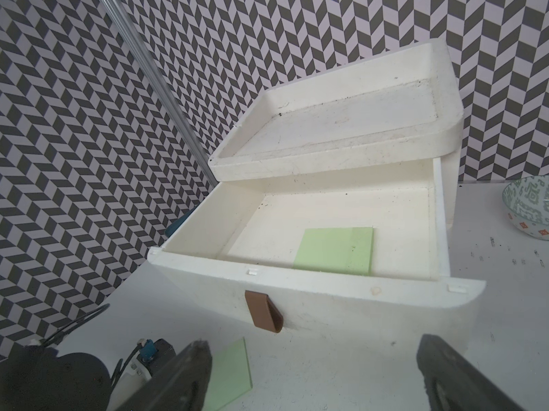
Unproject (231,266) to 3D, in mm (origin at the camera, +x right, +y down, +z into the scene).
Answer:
(-32, 45, 179)

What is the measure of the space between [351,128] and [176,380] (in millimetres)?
247

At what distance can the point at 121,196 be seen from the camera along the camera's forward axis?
68.6cm

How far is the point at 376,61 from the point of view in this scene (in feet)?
1.00

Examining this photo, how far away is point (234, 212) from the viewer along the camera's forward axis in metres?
0.32

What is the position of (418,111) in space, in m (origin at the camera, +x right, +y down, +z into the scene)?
(0.147, -0.090, 0.225)

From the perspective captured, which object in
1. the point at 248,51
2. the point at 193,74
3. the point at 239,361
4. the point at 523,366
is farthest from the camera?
the point at 193,74

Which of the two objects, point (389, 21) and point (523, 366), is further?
point (389, 21)

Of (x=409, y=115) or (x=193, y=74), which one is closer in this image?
(x=409, y=115)

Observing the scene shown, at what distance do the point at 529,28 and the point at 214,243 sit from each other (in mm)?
549

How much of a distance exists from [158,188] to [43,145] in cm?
26.0

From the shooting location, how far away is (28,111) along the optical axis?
546 millimetres

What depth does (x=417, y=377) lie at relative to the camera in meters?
0.25

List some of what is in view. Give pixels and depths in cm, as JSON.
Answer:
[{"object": "open drawer", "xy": [345, 295], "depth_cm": 12.6}]

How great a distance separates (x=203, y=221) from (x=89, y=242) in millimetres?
522

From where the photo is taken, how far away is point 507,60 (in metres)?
0.35

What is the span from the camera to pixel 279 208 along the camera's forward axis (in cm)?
33.0

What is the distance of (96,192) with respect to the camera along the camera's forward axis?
2.098 ft
